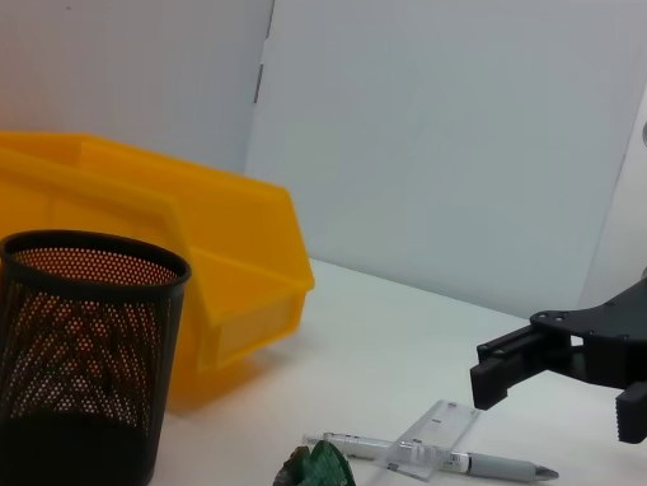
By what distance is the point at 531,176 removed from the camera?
805mm

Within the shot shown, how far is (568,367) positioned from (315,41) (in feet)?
1.995

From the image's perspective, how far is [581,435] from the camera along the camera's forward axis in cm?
53.0

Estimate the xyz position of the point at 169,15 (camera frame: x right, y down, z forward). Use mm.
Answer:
(-136, -200, 693)

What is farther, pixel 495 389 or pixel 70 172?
pixel 70 172

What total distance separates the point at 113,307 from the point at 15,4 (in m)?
0.308

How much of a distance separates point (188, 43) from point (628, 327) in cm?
52.9

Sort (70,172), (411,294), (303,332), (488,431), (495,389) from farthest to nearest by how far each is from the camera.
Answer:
(411,294), (303,332), (488,431), (70,172), (495,389)

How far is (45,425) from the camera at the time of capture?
32.0 centimetres

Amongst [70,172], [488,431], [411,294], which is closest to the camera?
[70,172]

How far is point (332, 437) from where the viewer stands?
16.75 inches

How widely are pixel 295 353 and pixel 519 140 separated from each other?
37.2cm

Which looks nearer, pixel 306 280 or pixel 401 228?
pixel 306 280

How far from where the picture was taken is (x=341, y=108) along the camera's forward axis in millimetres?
862

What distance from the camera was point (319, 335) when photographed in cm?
62.4

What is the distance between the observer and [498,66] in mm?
805

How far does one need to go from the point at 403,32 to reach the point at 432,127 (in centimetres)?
10.5

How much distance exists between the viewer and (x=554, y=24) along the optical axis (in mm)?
785

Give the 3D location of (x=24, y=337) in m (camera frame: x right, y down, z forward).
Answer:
(-0.122, 0.039, 0.315)

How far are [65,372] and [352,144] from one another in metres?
0.586

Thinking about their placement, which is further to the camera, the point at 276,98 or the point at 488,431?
the point at 276,98

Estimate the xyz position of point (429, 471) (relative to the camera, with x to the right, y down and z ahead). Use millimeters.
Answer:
(59, 127, 429)

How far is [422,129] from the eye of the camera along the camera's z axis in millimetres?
835
